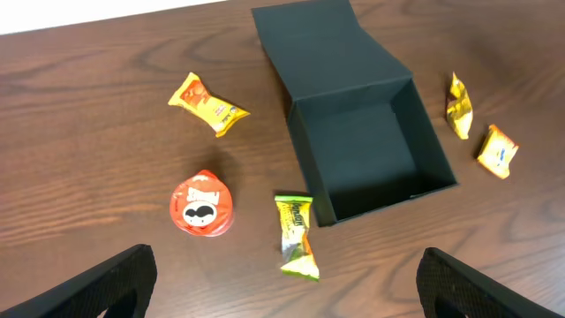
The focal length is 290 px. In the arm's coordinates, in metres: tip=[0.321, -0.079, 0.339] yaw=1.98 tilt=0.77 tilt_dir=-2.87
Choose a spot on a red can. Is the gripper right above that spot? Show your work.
Red can: at (200, 208)
Going straight down, the gripper lands at: (253, 253)
Offset right in the image ≈ -0.067 m
Offset up in the image ≈ 0.050 m
Image right, in the arm's axes = (cos(yaw), sin(yaw)) = (cos(1.98), sin(1.98)) = (-0.398, 0.917)
Image up, in the arm's axes = (-sin(yaw), cos(yaw)) = (-0.917, -0.398)
Move = offset right × image right + offset up × image up = -0.067 × (-0.398, 0.917) + 0.050 × (-0.917, -0.398) = (-0.019, -0.081) m
New position = tip + move = (0.321, -0.079) + (-0.019, -0.081) = (0.302, -0.160) m
Length of the move = √((-0.019)² + (-0.081)²) = 0.083 m
Lined up (within 0.02 m)? 0.083 ≥ 0.02, so no
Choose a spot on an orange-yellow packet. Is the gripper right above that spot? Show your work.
Orange-yellow packet: at (221, 114)
Going straight down, the gripper lands at: (253, 253)
Offset right in the image ≈ -0.060 m
Offset up in the image ≈ 0.207 m
Image right, in the arm's axes = (cos(yaw), sin(yaw)) = (cos(1.98), sin(1.98)) = (-0.398, 0.917)
Image up, in the arm's axes = (-sin(yaw), cos(yaw)) = (-0.917, -0.398)
Move = offset right × image right + offset up × image up = -0.060 × (-0.398, 0.917) + 0.207 × (-0.917, -0.398) = (-0.166, -0.137) m
New position = tip + move = (0.321, -0.079) + (-0.166, -0.137) = (0.155, -0.216) m
Length of the move = √((-0.166)² + (-0.137)²) = 0.215 m
Lined up (within 0.02 m)? 0.215 ≥ 0.02, so no
